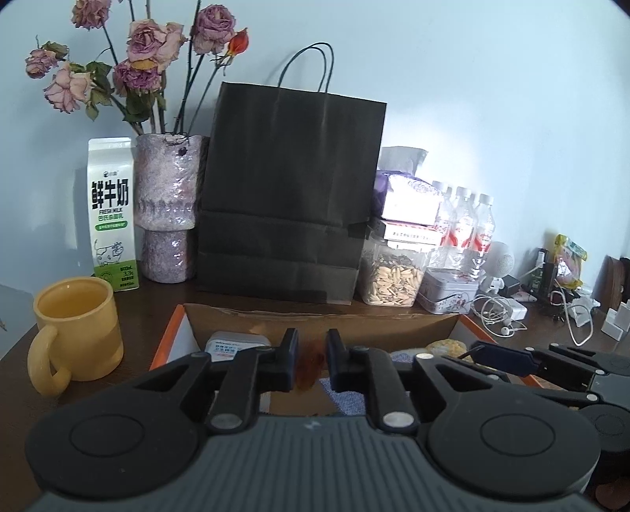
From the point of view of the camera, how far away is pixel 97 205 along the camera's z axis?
0.326m

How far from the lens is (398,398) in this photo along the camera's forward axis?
0.221 feet

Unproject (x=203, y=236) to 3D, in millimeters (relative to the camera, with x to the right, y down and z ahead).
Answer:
(-167, -41, 429)

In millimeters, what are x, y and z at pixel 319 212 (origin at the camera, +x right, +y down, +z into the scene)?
(11, -75, 436)

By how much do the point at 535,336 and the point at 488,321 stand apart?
0.394 ft

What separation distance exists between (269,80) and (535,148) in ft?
2.125

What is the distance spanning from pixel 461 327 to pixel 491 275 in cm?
35.1

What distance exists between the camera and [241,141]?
0.394 meters

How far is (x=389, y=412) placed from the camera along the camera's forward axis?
6.1cm

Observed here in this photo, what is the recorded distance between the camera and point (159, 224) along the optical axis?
39.9cm

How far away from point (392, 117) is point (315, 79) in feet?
0.528

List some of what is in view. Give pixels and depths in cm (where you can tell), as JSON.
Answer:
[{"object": "yellow mug", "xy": [75, 327], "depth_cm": 19.4}, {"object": "white wipes pack", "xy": [236, 347]}, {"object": "black paper bag", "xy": [288, 205], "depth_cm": 43.0}, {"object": "milk carton", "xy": [112, 213], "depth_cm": 34.6}]

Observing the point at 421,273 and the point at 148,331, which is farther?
the point at 421,273

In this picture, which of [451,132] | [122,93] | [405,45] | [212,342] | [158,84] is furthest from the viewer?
[451,132]

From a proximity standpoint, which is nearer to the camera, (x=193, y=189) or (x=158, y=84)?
(x=158, y=84)

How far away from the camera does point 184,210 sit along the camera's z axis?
1.350ft

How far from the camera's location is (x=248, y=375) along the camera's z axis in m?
0.079

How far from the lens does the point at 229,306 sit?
16.72 inches
